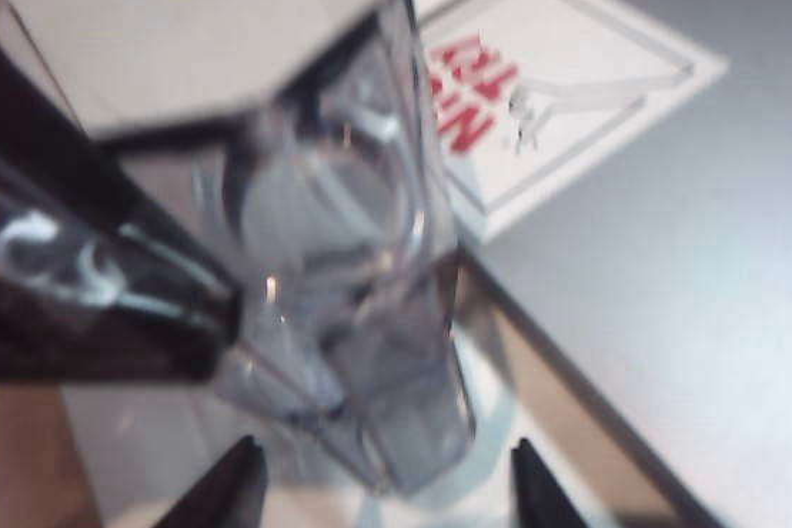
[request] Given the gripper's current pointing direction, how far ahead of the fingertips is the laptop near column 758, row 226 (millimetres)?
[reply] 71 mm
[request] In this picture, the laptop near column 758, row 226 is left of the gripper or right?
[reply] right
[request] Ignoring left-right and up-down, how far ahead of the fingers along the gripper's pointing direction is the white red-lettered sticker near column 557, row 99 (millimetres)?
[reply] 124 mm
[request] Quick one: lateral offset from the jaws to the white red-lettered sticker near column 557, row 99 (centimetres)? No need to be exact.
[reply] right by 4 cm
